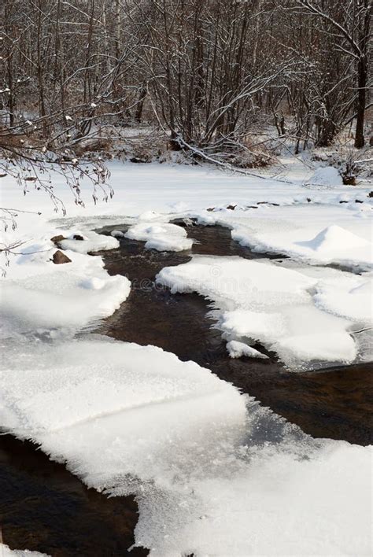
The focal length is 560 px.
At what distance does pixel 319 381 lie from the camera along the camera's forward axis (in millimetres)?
4164

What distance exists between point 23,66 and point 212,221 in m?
11.7

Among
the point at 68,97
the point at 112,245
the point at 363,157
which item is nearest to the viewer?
the point at 112,245

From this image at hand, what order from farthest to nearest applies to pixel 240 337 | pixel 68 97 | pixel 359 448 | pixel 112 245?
pixel 68 97
pixel 112 245
pixel 240 337
pixel 359 448

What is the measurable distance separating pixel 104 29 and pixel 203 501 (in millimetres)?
17186

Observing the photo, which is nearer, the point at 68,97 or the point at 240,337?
the point at 240,337

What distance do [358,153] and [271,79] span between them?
2.86 m

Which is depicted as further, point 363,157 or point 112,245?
point 363,157

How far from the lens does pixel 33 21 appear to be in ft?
57.9

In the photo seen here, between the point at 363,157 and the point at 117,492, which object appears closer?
the point at 117,492

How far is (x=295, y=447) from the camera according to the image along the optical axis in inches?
134

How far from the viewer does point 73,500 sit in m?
2.97

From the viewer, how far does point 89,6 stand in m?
21.4

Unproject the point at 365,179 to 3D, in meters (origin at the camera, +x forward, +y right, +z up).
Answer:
(12.53, 3.99, 2.20)

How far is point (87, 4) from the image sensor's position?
1983cm

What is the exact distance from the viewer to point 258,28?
15.8 meters

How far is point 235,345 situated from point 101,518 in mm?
2079

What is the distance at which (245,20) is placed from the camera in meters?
14.0

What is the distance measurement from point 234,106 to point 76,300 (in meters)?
10.7

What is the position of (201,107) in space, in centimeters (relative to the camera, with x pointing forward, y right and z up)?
(1573, 43, 479)

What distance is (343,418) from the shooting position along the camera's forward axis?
3721 mm

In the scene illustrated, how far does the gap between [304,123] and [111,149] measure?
5.42 m

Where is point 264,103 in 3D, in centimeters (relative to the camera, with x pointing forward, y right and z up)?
(2519, 348, 785)
